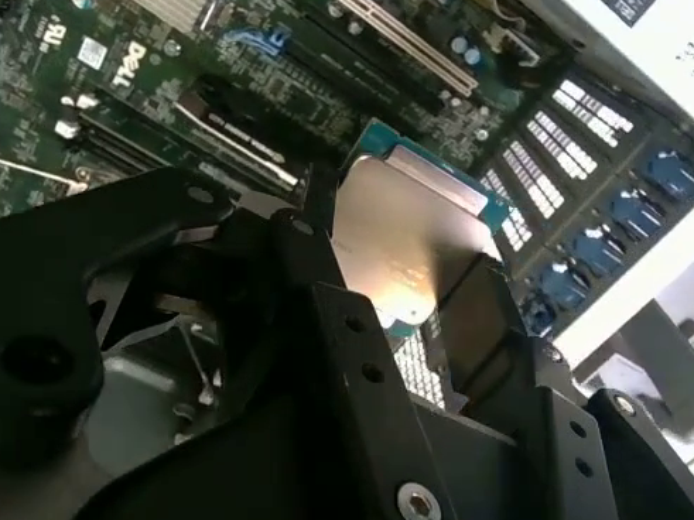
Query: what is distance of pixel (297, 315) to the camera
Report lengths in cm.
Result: I'd say 8.9 centimeters.
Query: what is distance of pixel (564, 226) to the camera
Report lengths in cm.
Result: I'd say 23.0 centimeters.
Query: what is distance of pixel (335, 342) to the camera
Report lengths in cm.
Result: I'd say 8.1 centimeters.
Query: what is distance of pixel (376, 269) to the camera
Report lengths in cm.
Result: I'd say 14.9 centimeters.
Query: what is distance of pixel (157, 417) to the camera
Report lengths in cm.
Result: I'd say 39.1 centimeters.
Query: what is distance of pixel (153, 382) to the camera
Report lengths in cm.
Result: I'd say 41.0 centimeters.
